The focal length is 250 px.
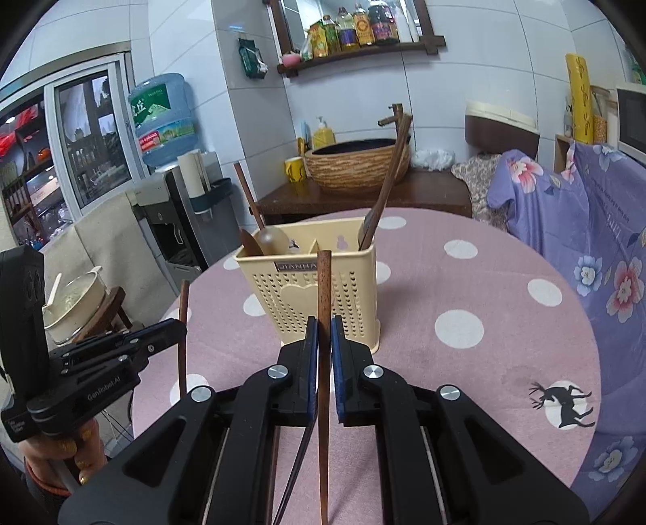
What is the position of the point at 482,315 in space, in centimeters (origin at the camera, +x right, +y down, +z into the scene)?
(22.6, 7.7, 29.8)

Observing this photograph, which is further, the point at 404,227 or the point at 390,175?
the point at 404,227

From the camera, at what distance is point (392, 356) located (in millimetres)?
285

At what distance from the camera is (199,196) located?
0.807 metres

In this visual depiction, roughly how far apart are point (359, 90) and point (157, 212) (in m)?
1.024

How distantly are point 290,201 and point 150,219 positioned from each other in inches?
26.70

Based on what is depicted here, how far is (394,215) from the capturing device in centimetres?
61.3

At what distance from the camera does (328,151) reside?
0.963 meters

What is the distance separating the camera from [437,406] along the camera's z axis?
0.207 feet

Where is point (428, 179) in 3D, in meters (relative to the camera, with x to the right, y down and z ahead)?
(0.381, -0.298, 0.819)

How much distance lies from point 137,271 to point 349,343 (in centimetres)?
123.1

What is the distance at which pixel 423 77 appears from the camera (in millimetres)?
772

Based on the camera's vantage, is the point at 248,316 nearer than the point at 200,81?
Yes

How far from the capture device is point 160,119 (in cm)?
68.2

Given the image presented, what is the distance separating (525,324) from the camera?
256mm

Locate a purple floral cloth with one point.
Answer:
[585,225]

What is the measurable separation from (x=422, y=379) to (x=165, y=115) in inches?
43.10

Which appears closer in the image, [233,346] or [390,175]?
[390,175]
